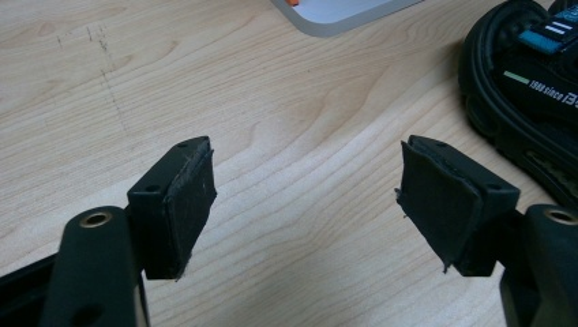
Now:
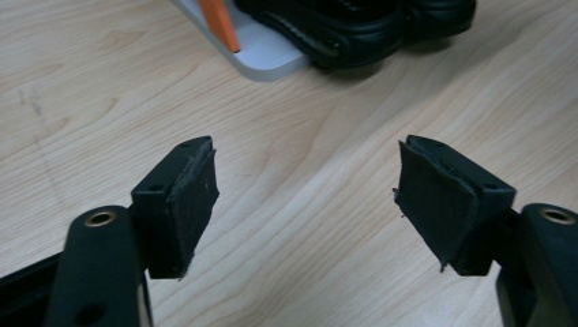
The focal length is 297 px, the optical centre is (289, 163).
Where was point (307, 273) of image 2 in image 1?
[360, 212]
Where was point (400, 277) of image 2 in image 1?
hidden
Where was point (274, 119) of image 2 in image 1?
[329, 71]
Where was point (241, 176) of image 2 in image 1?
[297, 120]
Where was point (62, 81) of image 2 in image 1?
[125, 22]
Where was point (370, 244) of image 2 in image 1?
hidden
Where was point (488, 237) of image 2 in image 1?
on the gripper
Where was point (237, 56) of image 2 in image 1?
[295, 9]
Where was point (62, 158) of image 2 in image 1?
[126, 91]
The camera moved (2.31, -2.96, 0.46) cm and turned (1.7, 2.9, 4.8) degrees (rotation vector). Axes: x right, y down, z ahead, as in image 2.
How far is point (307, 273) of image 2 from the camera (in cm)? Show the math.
Match in image 1: (360, 212)
Lens distortion: small
Without the rotation = (360, 212) rotated by (-1.7, -2.9, -4.8) degrees = (349, 215)
Disparity in y = 215 - 273 = -58 px
Pixels from centre = 215 - 163 = 52 px
Depth = (focal length * move down - pixels from centre * move ahead) / disparity = (297 * (-2.96) - 52 * 0.46) / (-58) = (-879.12 - 23.92) / (-58) = -903.04 / (-58) = 15.6 cm
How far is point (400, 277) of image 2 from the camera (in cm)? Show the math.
Match in image 1: hidden, so can't triangulate
Depth by eye ~ 15.7 cm
